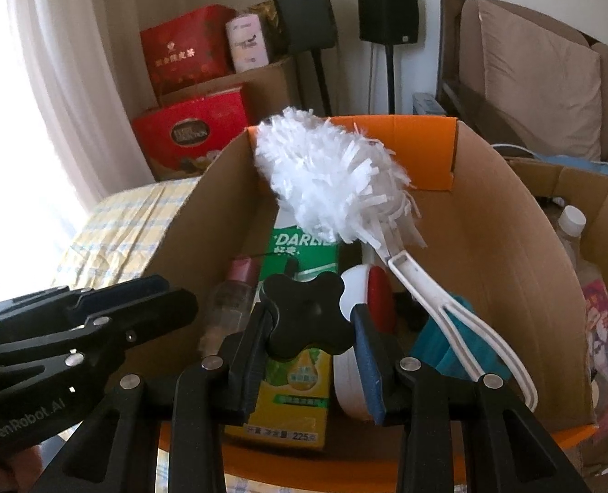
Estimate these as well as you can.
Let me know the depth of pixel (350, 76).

About 87.4 cm

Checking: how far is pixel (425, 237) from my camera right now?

About 25.5 cm

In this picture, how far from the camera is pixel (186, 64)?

About 56.7 cm

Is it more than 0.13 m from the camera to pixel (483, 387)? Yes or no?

No

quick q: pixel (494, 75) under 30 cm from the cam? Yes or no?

No

